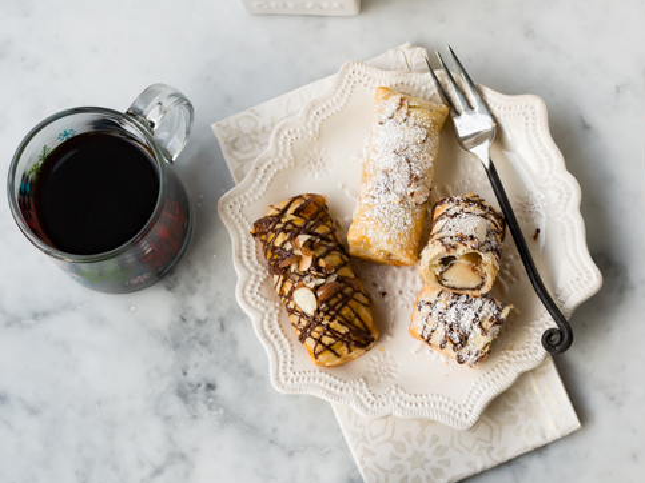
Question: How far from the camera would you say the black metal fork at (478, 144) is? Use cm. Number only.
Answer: 72.6

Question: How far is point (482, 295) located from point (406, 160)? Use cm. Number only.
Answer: 8.7

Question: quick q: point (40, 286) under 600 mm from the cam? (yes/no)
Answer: No.

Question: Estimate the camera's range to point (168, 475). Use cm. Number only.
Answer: 73.9

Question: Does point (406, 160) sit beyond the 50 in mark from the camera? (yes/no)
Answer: No.

